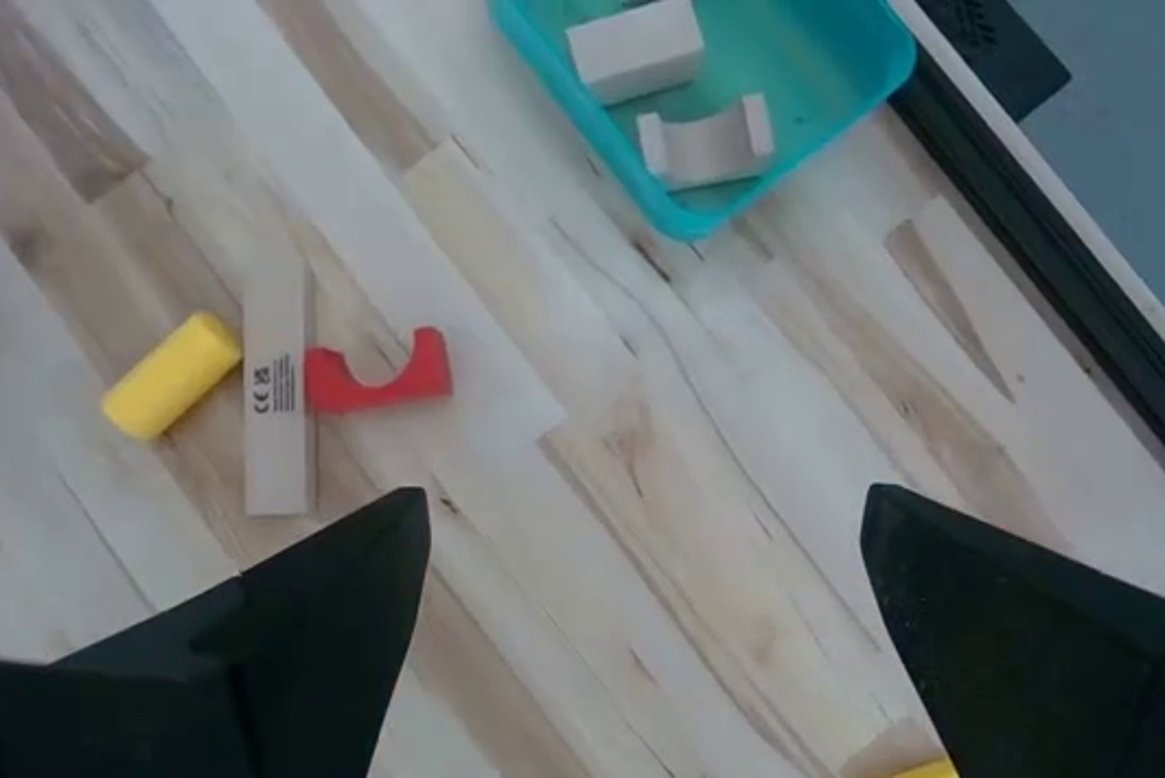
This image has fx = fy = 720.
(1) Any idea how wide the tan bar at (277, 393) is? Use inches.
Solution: It measures about 1.1 in.
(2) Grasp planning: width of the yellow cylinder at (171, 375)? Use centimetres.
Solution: 3.1 cm or so.
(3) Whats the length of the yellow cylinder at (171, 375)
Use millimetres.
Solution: Probably 68 mm.
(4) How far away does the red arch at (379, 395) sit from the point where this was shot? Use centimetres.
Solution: 32.9 cm, roughly.
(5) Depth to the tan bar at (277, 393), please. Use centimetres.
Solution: Close to 34.2 cm.
